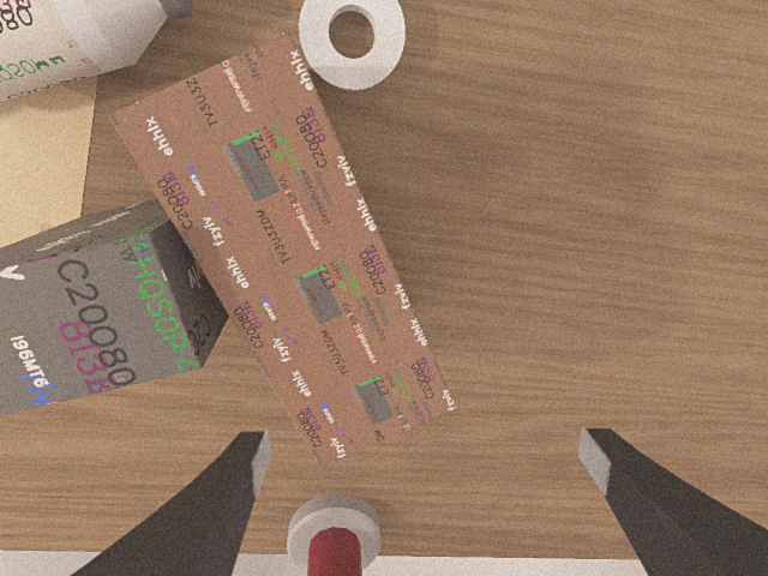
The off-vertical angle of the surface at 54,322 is 90°.
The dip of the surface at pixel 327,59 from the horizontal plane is 0°.
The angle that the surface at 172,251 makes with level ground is 90°.
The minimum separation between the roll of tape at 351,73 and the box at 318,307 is 3 mm.
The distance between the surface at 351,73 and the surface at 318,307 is 180 mm.
